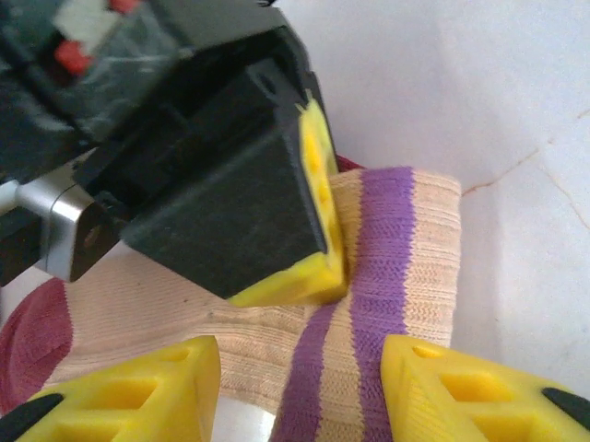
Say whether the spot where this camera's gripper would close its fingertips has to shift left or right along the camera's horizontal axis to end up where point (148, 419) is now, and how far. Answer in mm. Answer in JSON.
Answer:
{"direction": "left", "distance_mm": 25}

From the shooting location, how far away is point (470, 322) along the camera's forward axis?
0.378 ft

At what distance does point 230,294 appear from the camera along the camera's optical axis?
0.099 metres

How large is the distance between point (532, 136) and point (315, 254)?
9.3 centimetres

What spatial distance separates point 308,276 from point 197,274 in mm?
29

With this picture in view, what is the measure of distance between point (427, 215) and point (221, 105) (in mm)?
62

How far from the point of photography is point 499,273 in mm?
116

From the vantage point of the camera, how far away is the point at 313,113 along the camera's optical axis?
10.1 cm

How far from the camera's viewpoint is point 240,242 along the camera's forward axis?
3.40 inches

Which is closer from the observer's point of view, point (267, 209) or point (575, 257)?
point (267, 209)

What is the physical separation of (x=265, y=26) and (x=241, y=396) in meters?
0.121

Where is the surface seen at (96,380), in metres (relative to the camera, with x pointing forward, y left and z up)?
(0.069, 0.038, -0.031)

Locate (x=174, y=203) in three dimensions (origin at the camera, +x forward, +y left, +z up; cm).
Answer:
(7.9, 2.6, 0.4)

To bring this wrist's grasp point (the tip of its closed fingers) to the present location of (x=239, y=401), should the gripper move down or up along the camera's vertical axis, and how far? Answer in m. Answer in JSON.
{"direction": "down", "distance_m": 0.035}

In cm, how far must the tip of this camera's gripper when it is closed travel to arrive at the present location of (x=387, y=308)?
2.6

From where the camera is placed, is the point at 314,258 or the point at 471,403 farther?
the point at 314,258

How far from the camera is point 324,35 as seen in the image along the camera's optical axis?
0.179 m

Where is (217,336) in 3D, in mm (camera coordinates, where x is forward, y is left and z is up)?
(141, 31, -45)

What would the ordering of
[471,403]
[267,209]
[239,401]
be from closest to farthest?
1. [471,403]
2. [267,209]
3. [239,401]

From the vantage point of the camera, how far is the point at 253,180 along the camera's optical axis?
0.249ft

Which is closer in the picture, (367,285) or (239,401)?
(367,285)

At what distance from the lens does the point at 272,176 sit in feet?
0.248

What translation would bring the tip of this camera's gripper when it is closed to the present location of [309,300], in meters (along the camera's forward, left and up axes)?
(0.012, -0.002, 0.011)

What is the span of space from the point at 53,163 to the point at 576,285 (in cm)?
13.6

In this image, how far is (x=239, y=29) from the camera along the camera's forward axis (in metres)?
0.068

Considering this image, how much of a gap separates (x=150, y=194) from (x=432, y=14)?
14.5cm

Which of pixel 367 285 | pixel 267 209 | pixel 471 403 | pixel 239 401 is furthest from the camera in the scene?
pixel 239 401
